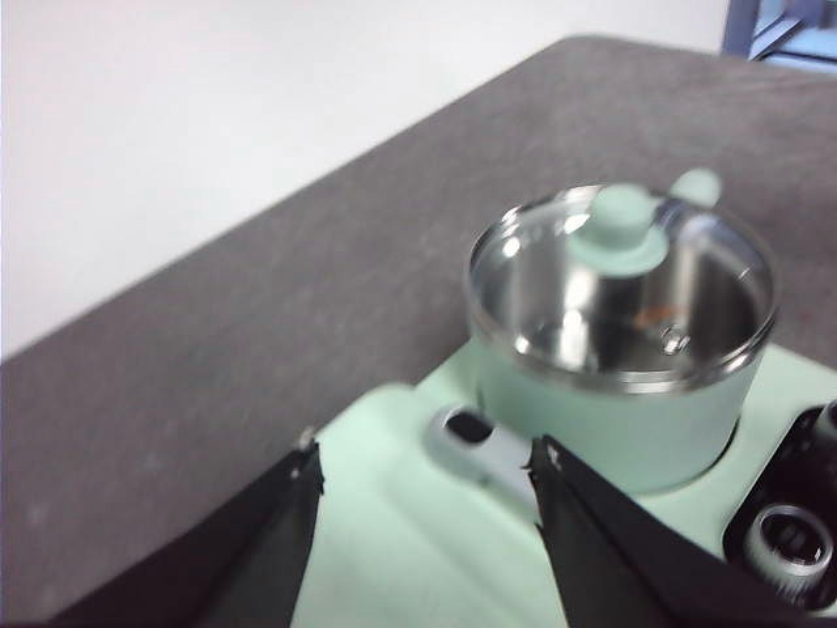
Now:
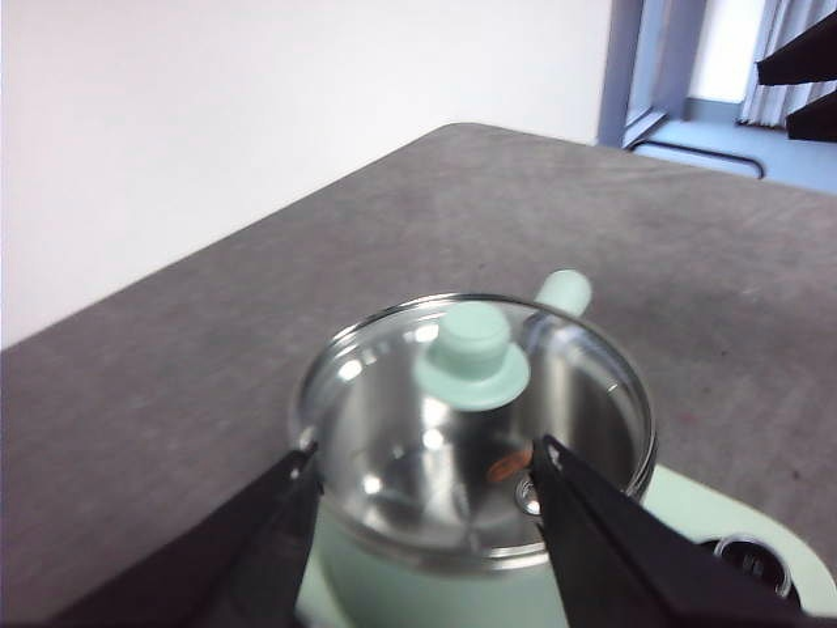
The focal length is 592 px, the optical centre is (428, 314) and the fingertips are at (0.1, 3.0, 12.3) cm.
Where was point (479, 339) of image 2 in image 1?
[627, 215]
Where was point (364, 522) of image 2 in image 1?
[526, 354]
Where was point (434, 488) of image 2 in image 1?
[574, 355]
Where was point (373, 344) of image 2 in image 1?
[529, 227]
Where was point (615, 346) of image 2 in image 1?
[746, 230]
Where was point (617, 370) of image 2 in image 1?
[745, 255]
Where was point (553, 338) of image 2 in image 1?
[684, 228]
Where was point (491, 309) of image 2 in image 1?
[636, 192]
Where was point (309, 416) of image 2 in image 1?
[480, 278]
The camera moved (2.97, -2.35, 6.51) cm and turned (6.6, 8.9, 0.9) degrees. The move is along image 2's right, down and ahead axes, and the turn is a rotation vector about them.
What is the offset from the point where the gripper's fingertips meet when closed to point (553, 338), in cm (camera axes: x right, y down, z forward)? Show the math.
Match in image 1: (684, 228)
Lens distortion: small
Corrected for the turn = (684, 228) rotated by (-6.6, -8.9, -0.9) degrees = (578, 296)
Disparity in y = 296 - 338 = -42 px
Pixels from centre = 296 - 314 = -18 px
Depth = (focal length * move down - pixels from centre * move ahead) / disparity = (592 * (-2.35) - (-18) * 6.51) / (-42) = (-1391.2 - (-117.18)) / (-42) = -1274.02 / (-42) = 30.3 cm
Right of the camera = (x - centre x) * depth / focal length = (553 - 428) * 30.3 / 592 = 6.4 cm
Down from the camera = (y - centre y) * depth / focal length = (338 - 314) * 30.3 / 592 = 1.2 cm
Offset = (right, down, depth) - fingertips = (6.4, 1.2, 30.3) - (0.1, 3.0, 12.3) = (6.3, -1.8, 18.0) cm
Is that point where the fingertips would close? no
